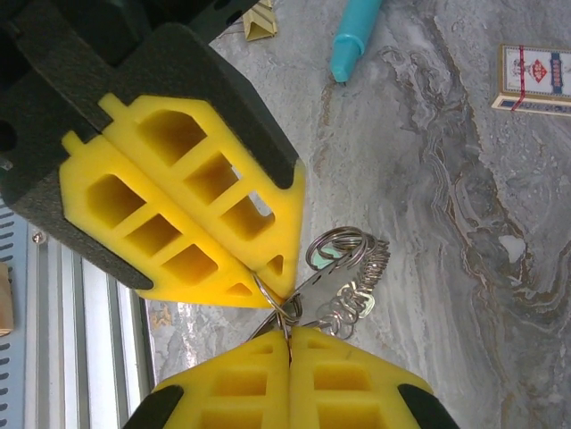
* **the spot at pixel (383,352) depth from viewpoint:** 250 mm.
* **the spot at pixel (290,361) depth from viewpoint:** 73 mm.
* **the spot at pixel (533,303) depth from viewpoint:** 253 mm.
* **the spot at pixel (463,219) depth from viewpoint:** 280 mm.
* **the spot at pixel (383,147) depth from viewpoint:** 311 mm.
